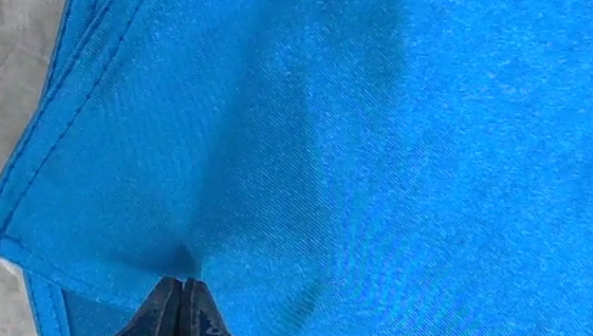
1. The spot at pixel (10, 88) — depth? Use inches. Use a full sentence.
The spot at pixel (10, 88) appears at a camera distance of 5.3in.
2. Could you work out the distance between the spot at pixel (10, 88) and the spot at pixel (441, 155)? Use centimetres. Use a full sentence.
The segment joining the spot at pixel (10, 88) and the spot at pixel (441, 155) has a length of 10.7cm.
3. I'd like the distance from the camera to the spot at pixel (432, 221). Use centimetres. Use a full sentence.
Measured from the camera, the spot at pixel (432, 221) is 17.5cm away.
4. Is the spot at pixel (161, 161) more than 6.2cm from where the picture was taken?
yes
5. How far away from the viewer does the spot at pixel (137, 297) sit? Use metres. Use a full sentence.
Relative to the camera, the spot at pixel (137, 297) sits at a depth of 0.161m.
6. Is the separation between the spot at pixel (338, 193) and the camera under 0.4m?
yes
